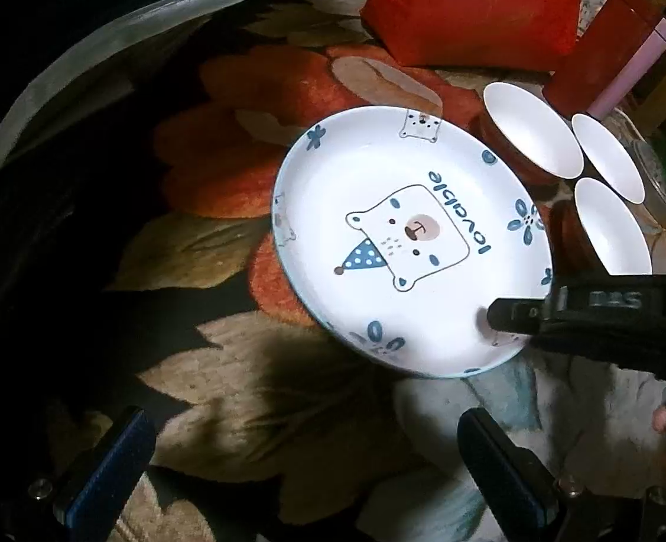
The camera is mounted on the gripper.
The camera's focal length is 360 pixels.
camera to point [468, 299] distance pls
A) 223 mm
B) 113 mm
A

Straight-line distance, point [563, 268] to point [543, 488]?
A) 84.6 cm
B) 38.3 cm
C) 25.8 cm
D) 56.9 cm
C

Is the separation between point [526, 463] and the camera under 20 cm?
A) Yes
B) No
A

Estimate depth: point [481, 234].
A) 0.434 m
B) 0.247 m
B

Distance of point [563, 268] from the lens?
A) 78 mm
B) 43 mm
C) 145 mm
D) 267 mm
D

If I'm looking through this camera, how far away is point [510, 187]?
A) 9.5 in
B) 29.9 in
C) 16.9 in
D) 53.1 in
A

